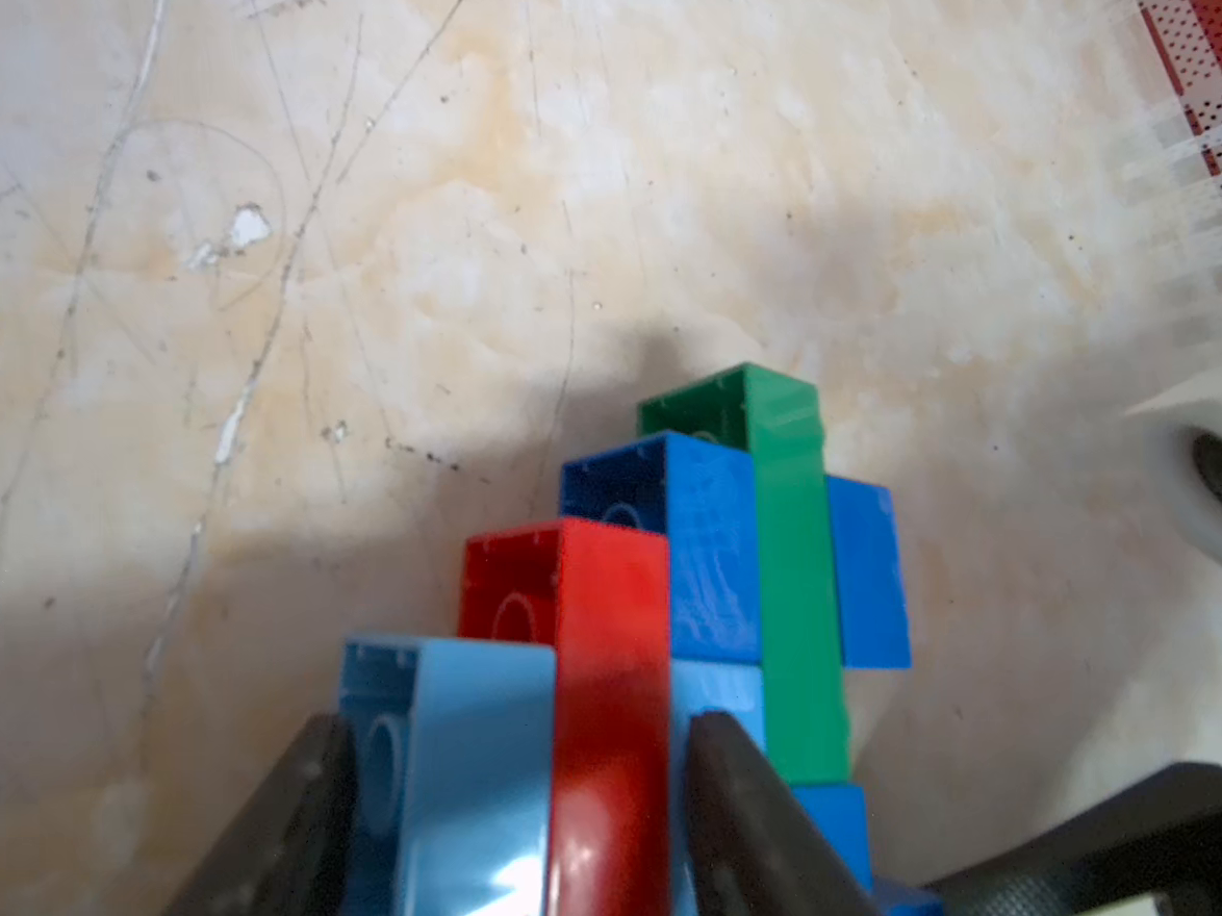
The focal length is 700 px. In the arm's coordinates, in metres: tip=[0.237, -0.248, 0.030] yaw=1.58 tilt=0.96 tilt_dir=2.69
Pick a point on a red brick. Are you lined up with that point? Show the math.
Red brick: at (597, 635)
Going straight down, the gripper lands at: (516, 752)
Offset right in the picture ~ 0.005 m
Offset up in the picture ~ 0.014 m
Picture right, in the arm's axes = (cos(yaw), sin(yaw)) = (cos(1.58), sin(1.58)) = (-0.009, 1.000)
Picture up, in the arm's axes = (-sin(yaw), cos(yaw)) = (-1.000, -0.009)
Move = offset right * picture right + offset up * picture up = 0.005 * (-0.009, 1.000) + 0.014 * (-1.000, -0.009) = (-0.014, 0.005) m
Target = tip + move = (0.237, -0.248) + (-0.014, 0.005) = (0.223, -0.243) m
Distance to move = sqrt((-0.014)**2 + 0.005**2) = 0.015 m
Lined up (within 0.02 m)? 0.015 < 0.02, so yes
